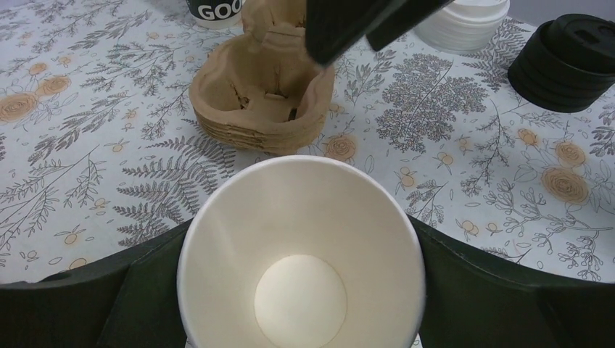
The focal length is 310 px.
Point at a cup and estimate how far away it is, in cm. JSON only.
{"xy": [302, 268], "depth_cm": 15.2}
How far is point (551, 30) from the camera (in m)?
0.30
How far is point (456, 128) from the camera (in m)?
0.31
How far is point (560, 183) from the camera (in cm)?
27.8
